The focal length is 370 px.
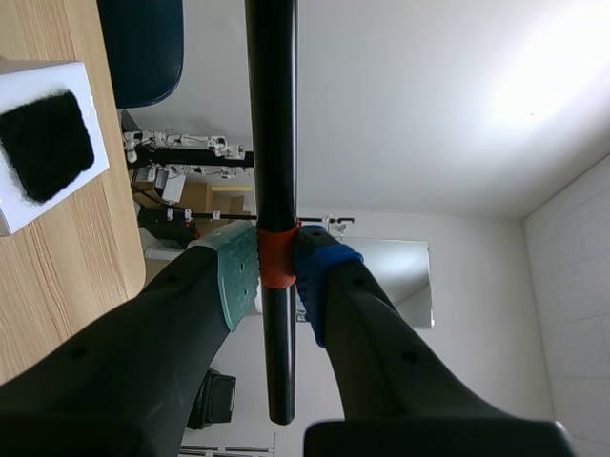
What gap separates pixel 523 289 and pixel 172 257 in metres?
2.283

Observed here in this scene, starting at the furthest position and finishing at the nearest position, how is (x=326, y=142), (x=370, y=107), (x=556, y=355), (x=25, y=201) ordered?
(x=556, y=355) → (x=326, y=142) → (x=370, y=107) → (x=25, y=201)

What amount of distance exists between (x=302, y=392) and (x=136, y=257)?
193.3 cm

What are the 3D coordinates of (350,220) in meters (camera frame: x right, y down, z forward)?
(0.188, -0.028, 1.803)

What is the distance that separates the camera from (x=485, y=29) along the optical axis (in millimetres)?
1312

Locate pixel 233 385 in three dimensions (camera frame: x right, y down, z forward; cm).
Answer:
(-44.5, 90.7, 211.4)

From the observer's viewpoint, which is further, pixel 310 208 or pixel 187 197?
pixel 310 208

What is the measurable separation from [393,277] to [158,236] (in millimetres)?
1567

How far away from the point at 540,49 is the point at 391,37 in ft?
1.818

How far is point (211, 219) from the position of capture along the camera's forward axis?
7.935ft

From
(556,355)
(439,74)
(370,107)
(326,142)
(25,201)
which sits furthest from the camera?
(556,355)

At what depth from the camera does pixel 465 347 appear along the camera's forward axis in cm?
235.5

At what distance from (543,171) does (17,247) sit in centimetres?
236.5

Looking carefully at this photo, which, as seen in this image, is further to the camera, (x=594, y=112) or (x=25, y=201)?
(x=594, y=112)

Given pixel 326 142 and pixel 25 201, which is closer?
pixel 25 201

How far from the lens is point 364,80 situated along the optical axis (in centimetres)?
158.0

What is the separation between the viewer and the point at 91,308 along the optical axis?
1.742 ft

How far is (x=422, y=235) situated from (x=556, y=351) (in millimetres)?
1058

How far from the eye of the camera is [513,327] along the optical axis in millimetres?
2384

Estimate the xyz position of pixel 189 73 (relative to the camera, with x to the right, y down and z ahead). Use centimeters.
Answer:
(-53.0, -66.3, 160.9)

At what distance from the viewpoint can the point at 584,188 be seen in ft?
6.698

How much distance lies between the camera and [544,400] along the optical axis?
2.226m

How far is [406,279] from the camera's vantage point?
2523 mm
